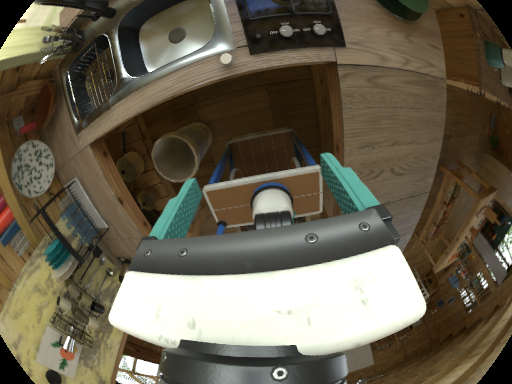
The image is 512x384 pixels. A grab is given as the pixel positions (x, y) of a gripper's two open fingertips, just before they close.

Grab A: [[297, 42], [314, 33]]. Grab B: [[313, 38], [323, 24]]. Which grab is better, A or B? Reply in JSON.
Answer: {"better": "B", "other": "finger_hits_object"}

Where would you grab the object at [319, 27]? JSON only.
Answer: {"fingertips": [[310, 24], [324, 37]]}

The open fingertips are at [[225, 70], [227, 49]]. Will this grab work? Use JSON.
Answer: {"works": true}

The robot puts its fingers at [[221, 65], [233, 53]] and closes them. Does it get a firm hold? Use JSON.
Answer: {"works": true}

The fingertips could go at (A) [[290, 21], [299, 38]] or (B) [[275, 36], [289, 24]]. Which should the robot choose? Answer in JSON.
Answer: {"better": "B", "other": "misses"}

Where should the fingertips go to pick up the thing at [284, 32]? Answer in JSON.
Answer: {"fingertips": [[276, 29], [294, 36]]}

